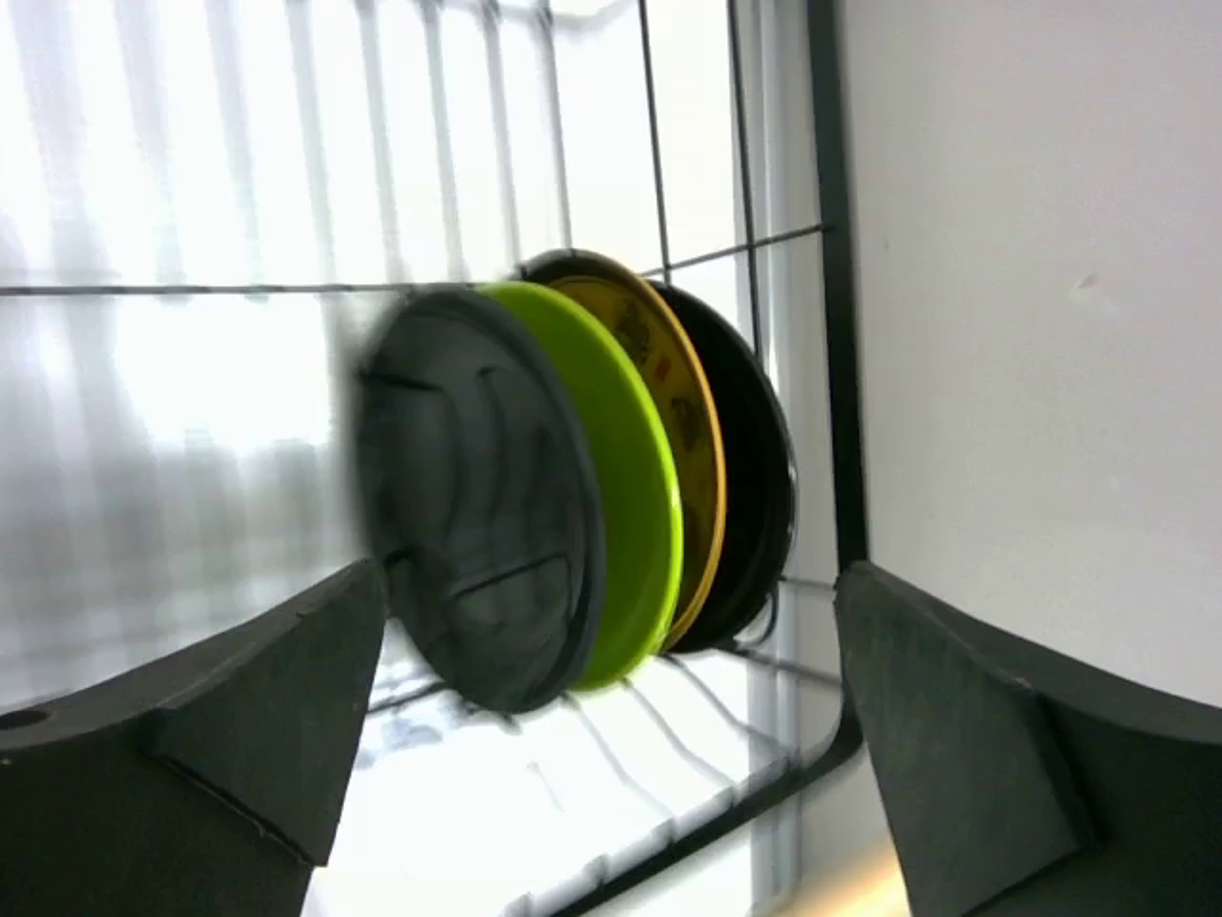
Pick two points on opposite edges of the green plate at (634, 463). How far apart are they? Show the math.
Actual size ≈ 12.3 cm
Edge pixels: (556, 292), (645, 658)
Size in pixels = √((645 − 556)² + (658 − 292)²) = 377 px
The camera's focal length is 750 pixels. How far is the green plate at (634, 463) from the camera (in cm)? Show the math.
Distance = focal length × actual size ÷ size in pixels = 750 × 12.3 ÷ 377 = 24.5 cm
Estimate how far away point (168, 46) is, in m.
0.27
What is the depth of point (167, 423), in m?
0.28
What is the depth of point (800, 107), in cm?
46.8
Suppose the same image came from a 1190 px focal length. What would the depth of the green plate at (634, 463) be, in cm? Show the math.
Distance = focal length × actual size ÷ size in pixels = 1190 × 12.3 ÷ 377 = 38.8 cm
